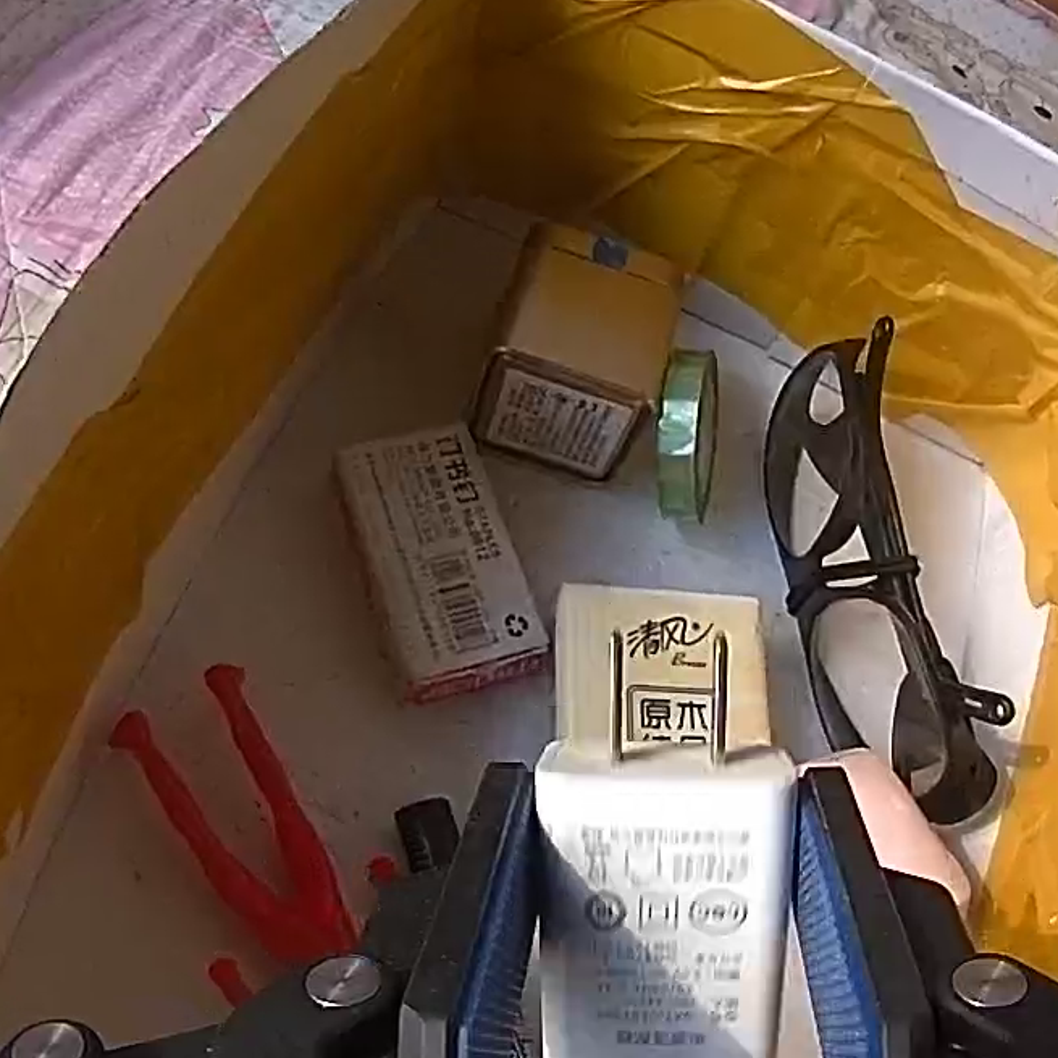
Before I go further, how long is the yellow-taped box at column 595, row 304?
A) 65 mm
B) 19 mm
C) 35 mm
A
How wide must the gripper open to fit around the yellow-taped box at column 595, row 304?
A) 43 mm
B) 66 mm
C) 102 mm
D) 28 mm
A
